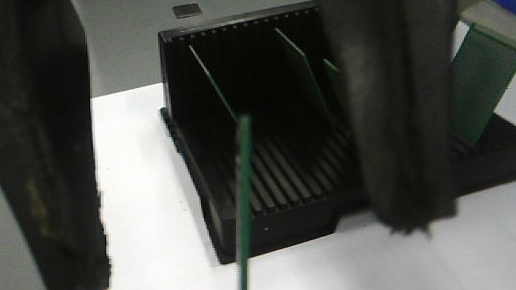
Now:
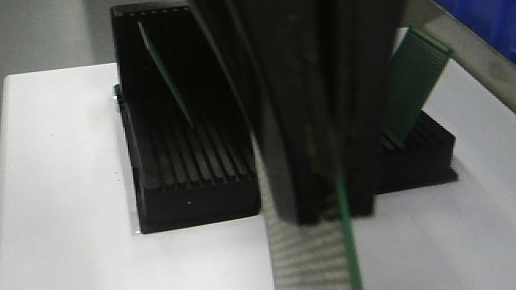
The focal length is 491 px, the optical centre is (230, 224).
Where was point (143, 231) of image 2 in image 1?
[222, 261]
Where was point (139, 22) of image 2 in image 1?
[190, 46]
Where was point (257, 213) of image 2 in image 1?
[333, 231]
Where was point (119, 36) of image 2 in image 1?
[169, 62]
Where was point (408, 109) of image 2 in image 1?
[478, 111]
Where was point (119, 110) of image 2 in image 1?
[170, 135]
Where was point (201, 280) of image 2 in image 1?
out of view
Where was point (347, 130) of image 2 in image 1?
moved
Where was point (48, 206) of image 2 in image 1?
[120, 244]
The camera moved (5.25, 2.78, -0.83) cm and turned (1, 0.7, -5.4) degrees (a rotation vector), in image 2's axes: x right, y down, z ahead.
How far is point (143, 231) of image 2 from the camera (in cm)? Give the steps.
In image 1: (222, 261)
Lens distortion: small
Without the rotation = (222, 261) rotated by (-1, -0.7, 5.4) degrees = (212, 268)
Disparity in x = 212 − 143 = 69 px
Pixels from centre = 212 − 230 = -18 px
Depth = (focal length × move right − pixels from centre × move ahead) / disparity = (491 × 5.25 − (-18) × (-0.83)) / 69 = (2577.75 − 14.94) / 69 = 2562.81 / 69 = 37.1 cm
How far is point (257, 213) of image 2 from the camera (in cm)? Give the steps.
In image 1: (333, 231)
Lens distortion: small
Without the rotation = (333, 231) rotated by (-1, -0.7, 5.4) degrees = (325, 249)
Disparity in x = 325 − 257 = 68 px
Pixels from centre = 325 − 230 = 95 px
Depth = (focal length × move right − pixels from centre × move ahead) / disparity = (491 × 5.25 − 95 × (-0.83)) / 68 = (2577.75 − (-78.85)) / 68 = 2656.6 / 68 = 39.1 cm
